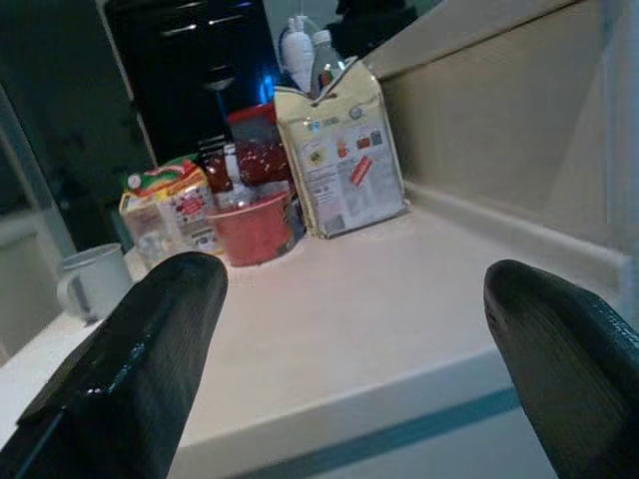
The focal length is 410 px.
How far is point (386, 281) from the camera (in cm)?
40.3
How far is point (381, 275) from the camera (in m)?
0.420
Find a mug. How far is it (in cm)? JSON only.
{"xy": [96, 279], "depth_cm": 50.5}
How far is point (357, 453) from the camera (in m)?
0.289
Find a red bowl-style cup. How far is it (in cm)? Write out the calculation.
Pixel: (254, 234)
Edges: (221, 244), (289, 221)
Size in pixels = √((289 − 221)² + (244 − 221)²) = 72 px
True size ≈ 9.9 cm
Distance = focal length × true size / size in pixels = 410 × 9.9 / 72 = 56.4 cm
